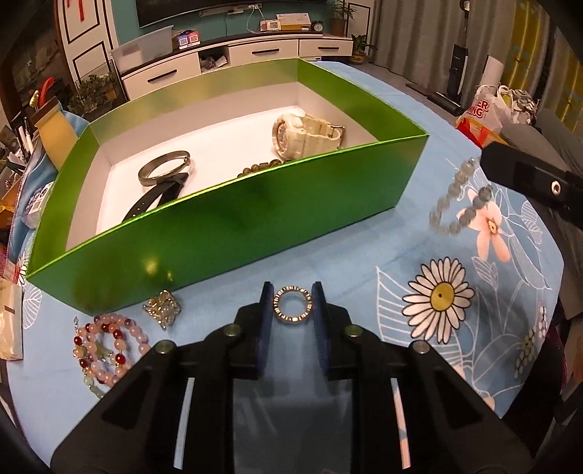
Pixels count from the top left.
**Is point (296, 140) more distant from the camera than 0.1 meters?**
Yep.

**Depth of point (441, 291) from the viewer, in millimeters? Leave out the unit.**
134

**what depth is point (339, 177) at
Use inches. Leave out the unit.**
4.4

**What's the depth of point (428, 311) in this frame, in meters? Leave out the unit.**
0.127

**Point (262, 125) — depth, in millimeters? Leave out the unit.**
243

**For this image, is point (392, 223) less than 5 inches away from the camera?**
Nope.

